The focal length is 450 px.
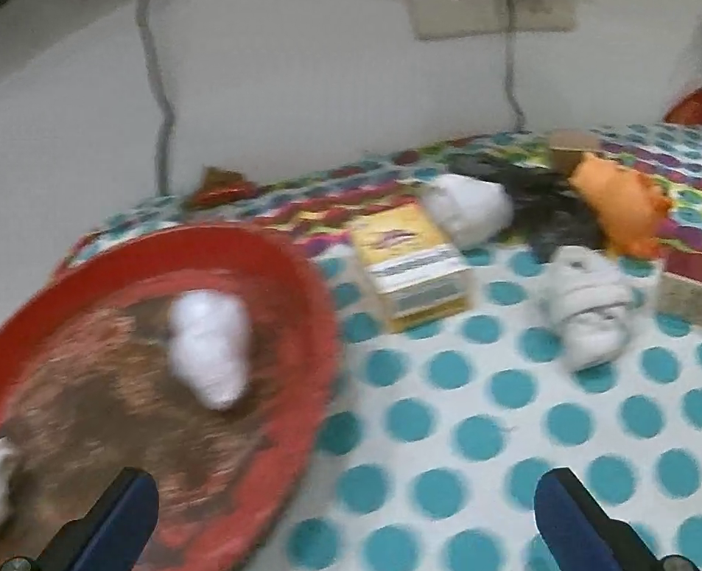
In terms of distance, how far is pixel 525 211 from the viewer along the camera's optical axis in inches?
11.23

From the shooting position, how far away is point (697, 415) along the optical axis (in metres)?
0.167

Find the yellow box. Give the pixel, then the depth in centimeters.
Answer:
(410,268), 25.2 centimeters

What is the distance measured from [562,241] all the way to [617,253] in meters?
0.041

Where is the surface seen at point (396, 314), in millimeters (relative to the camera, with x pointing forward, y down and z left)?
(248, 16, -25)

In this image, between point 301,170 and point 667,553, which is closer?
point 667,553

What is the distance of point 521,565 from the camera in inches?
5.58

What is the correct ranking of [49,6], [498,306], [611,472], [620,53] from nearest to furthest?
1. [611,472]
2. [498,306]
3. [49,6]
4. [620,53]

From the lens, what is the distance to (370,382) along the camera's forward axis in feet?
0.761

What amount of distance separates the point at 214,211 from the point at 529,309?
31.9 centimetres

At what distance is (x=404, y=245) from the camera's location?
0.271 meters

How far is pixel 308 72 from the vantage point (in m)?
0.406

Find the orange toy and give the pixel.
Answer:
(620, 202)

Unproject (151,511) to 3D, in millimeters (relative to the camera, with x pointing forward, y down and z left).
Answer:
(92, 53, 48)

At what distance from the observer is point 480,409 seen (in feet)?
0.671

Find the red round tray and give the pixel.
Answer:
[307, 312]

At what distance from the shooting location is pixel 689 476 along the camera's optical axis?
0.481 feet

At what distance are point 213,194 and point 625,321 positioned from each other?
388 millimetres

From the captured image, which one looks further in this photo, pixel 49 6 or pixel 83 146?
pixel 83 146

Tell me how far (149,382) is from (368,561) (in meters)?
0.184

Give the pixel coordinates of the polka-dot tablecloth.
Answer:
(459, 429)
